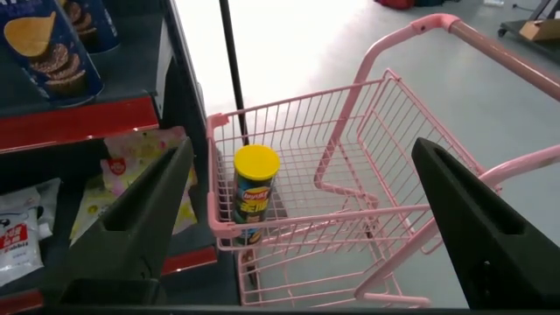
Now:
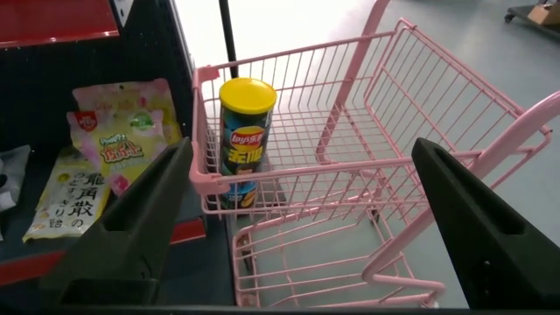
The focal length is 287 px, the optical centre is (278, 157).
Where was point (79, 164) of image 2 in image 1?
[104, 196]
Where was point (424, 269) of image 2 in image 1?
[416, 283]
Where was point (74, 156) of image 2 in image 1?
[100, 188]
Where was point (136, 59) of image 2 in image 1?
hidden
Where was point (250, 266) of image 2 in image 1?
[254, 280]
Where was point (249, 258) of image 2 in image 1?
[254, 273]
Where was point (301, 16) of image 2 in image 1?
[301, 32]
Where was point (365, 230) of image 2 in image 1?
[361, 246]
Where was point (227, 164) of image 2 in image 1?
[239, 212]
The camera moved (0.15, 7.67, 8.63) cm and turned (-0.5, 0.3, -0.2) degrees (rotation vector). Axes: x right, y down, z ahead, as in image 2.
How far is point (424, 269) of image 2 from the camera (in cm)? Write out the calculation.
Same point in image 1: (416, 283)
Lens distortion: small
Corrected for the turn = (416, 283) rotated by (0.5, -0.3, 0.2) degrees = (413, 280)
Disparity in x = 413 - 424 = -11 px
Pixels from centre = 413 - 278 = 135 px
Depth = (focal length × move right - pixels from centre × move ahead) / disparity = (287 × 0.15 - 135 × 8.63) / (-11) = (43.05 - 1165.05) / (-11) = -1122 / (-11) = 102.0 cm
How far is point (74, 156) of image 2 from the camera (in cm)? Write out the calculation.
Same point in image 1: (100, 188)
Lens distortion: small
Corrected for the turn = (100, 188) rotated by (0.5, -0.3, 0.2) degrees = (98, 185)
Disparity in y = 185 - 156 = 29 px
Pixels from centre = 185 - 157 = 28 px
Depth = (focal length × move down - pixels from centre × move ahead) / disparity = (287 × 7.67 - 28 × 8.63) / 29 = (2201.29 - 241.64) / 29 = 1959.65 / 29 = 67.6 cm
